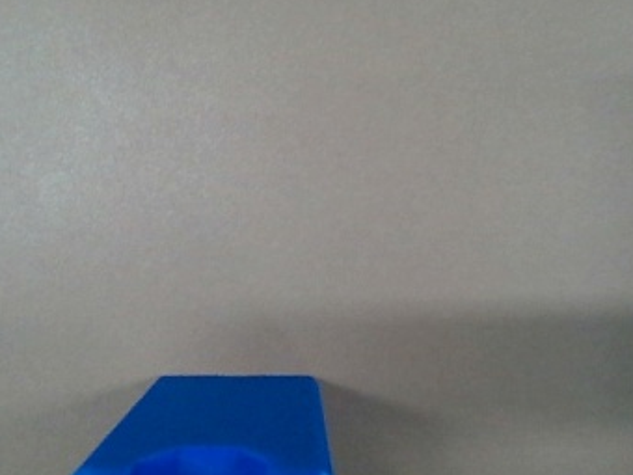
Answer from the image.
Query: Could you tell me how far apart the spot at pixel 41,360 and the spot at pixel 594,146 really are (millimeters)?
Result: 163
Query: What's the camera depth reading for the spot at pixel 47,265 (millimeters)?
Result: 197
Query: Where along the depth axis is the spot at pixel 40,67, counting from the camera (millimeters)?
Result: 197
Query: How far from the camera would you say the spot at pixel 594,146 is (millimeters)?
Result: 197
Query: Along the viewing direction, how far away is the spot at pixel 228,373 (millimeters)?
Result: 197
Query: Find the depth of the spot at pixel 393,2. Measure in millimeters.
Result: 197
